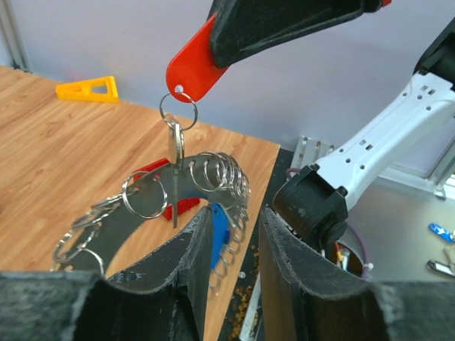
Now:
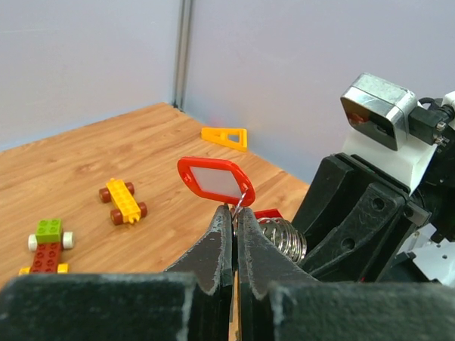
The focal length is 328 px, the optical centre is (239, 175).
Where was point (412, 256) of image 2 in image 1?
[315, 167]
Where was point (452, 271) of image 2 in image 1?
[356, 174]
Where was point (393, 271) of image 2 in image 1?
[298, 188]
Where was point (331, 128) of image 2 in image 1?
hidden
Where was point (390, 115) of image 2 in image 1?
moved
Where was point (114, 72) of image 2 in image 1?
out of view
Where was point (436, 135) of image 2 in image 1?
moved
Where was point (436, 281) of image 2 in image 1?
[343, 187]
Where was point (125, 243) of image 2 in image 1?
out of view
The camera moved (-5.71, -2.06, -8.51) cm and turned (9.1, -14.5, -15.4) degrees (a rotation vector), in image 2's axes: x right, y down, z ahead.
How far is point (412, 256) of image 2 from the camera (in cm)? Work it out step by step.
Same point in image 1: (315, 167)
Lens distortion: small
Corrected for the turn = (315, 167) rotated by (-9.1, 14.5, 15.4) degrees = (403, 256)
Disparity in x = 403 - 412 = -9 px, too small to triangulate
Depth by eye: about 44.9 cm
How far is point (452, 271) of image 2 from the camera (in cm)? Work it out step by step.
Same point in image 1: (356, 174)
Lens distortion: small
Corrected for the turn = (356, 174) rotated by (-9.1, 14.5, 15.4) degrees = (452, 278)
Disparity in y = 278 - 271 = 7 px, too small to triangulate
Depth by eye: about 42.1 cm
